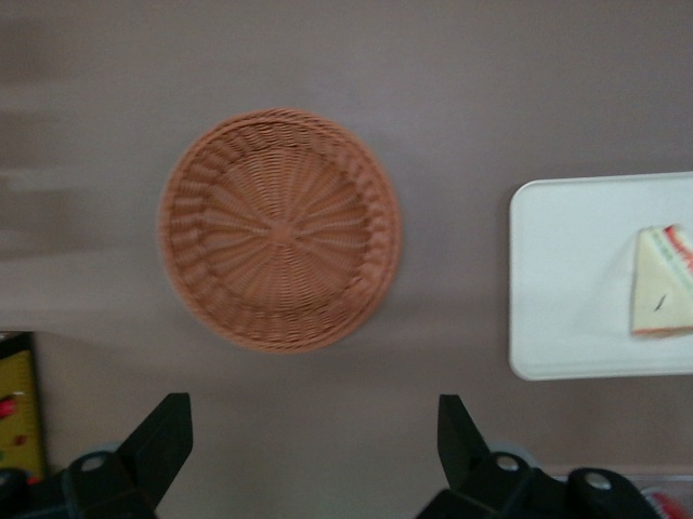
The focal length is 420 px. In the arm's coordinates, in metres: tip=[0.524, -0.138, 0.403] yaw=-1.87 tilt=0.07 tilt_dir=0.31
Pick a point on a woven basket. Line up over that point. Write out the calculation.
Woven basket: at (279, 231)
Going straight down, the gripper lands at: (350, 272)
Error right in the picture: about -0.090 m
Error up in the picture: about 0.054 m
Picture right, in the arm's axes = (cos(yaw), sin(yaw)) = (cos(-1.87), sin(-1.87)) = (-0.295, -0.956)
Picture up, in the arm's axes = (-sin(yaw), cos(yaw)) = (0.956, -0.295)
Move = error right * picture right + error up * picture up = -0.090 * (-0.295, -0.956) + 0.054 * (0.956, -0.295) = (0.078, 0.070) m
Goal = tip + move = (0.524, -0.138) + (0.078, 0.070) = (0.602, -0.068) m
Distance to move = sqrt(0.078^2 + 0.070^2) = 0.105 m
Lined up before moving (within 0.02 m)? 0.105 >= 0.02, so no
